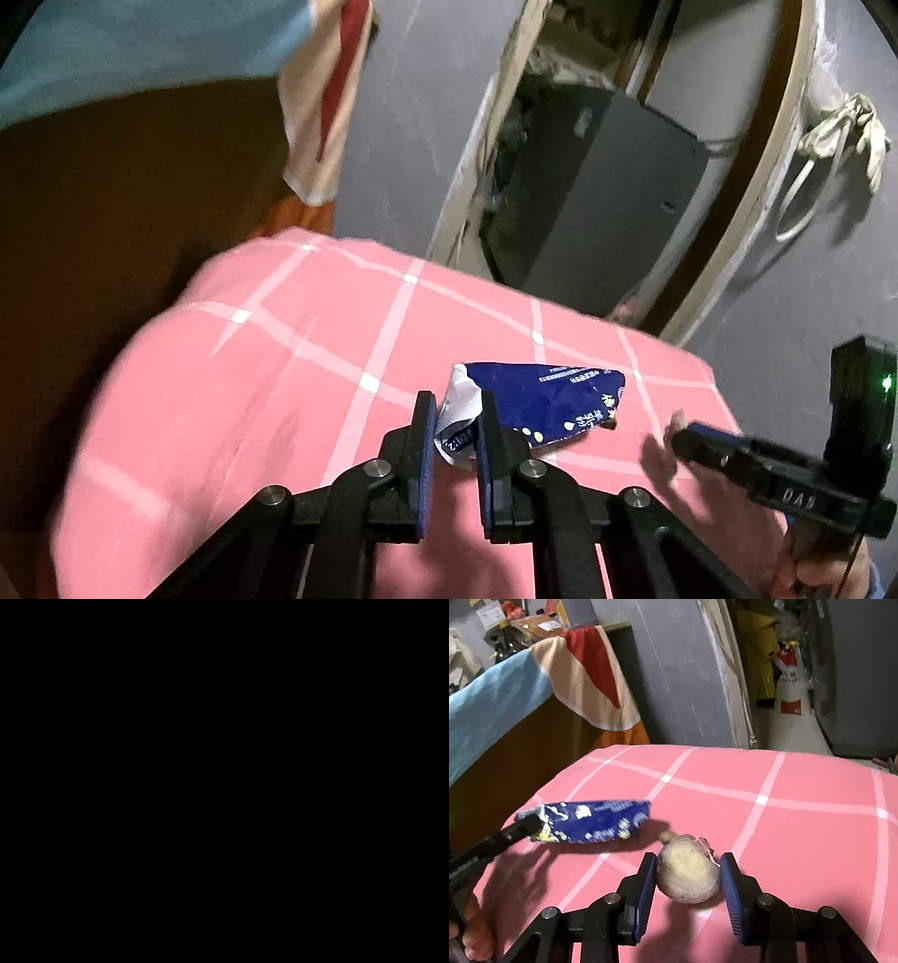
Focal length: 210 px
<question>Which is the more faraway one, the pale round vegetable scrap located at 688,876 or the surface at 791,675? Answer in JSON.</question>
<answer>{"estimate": "surface at 791,675"}</answer>
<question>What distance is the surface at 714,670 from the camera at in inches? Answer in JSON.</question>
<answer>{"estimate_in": 19.9}</answer>
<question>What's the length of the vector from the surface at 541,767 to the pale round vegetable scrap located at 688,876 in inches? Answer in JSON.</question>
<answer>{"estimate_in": 14.1}</answer>
